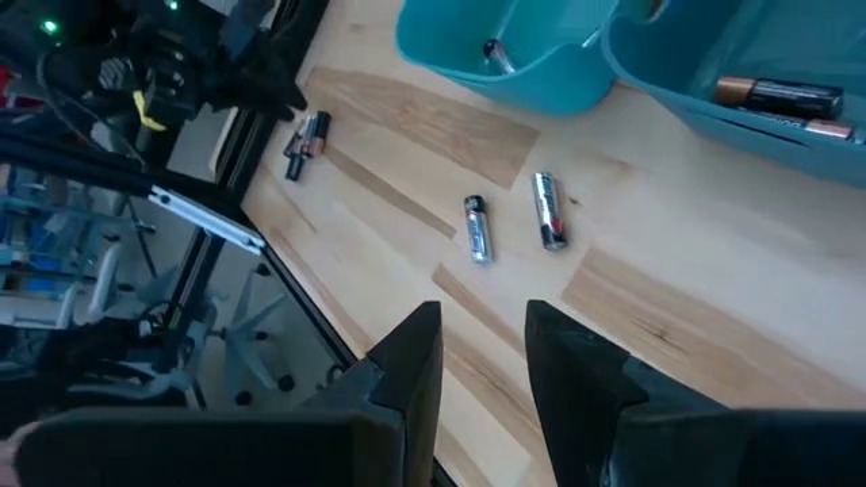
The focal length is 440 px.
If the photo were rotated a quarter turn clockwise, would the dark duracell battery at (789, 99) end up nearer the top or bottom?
bottom
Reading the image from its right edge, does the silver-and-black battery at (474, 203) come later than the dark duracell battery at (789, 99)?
yes
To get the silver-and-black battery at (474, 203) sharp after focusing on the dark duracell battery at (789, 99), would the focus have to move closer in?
no
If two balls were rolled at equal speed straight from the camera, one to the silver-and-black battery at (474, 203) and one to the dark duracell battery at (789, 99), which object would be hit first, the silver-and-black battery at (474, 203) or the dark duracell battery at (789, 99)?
the dark duracell battery
